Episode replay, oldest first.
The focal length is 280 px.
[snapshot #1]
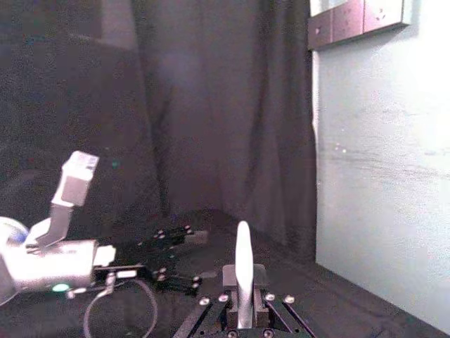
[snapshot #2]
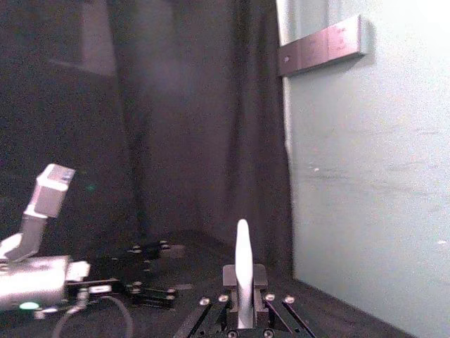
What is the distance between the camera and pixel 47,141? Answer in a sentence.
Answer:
Pixel 47,141 sits about 0.644 meters away.
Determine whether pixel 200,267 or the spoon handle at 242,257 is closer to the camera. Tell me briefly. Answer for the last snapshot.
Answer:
Should be the spoon handle at 242,257.
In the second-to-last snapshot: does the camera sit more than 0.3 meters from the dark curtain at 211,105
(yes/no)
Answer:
yes
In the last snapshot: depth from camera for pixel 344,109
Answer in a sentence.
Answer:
Its depth is about 0.731 meters.
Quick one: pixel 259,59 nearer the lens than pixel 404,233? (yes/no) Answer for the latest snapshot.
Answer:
no
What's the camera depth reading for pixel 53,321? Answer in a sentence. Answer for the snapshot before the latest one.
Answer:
I'd estimate 0.410 meters.
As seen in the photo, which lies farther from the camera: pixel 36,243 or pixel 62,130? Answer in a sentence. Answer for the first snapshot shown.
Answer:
That would be pixel 62,130.
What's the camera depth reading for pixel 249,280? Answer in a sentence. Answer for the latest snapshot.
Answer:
The depth is 0.141 meters.
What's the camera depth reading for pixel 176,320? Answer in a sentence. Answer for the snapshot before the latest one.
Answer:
It's about 0.398 meters away.
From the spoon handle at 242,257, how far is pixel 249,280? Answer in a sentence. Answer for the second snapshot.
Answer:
It's about 0.012 meters.
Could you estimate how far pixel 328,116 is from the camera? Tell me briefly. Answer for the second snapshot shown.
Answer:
Approximately 0.772 meters.
